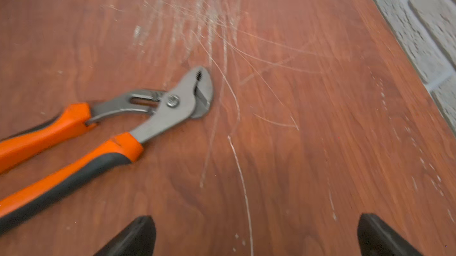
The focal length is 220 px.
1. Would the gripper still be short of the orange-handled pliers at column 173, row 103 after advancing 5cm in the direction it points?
yes
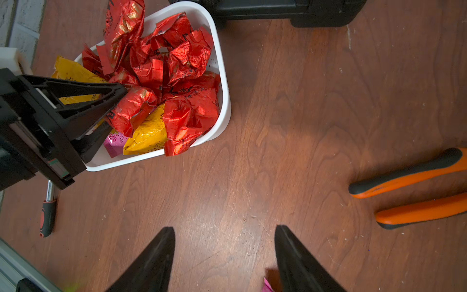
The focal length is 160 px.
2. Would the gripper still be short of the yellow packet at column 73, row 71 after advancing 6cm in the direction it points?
yes
